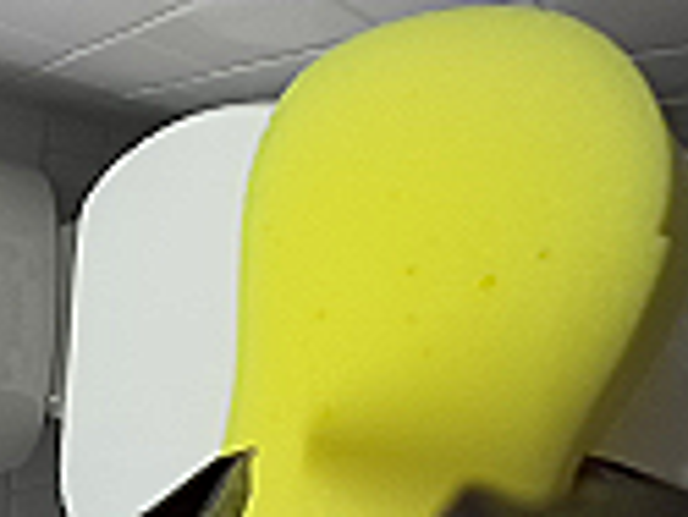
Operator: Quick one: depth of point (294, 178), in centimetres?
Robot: 13.6 centimetres
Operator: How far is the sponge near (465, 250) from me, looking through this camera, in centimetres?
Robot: 10.4 centimetres
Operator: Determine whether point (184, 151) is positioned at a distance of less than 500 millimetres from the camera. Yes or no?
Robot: yes
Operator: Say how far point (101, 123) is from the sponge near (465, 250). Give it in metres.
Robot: 0.648 metres
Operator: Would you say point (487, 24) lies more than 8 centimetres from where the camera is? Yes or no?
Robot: yes
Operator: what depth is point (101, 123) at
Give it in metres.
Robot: 0.623 metres
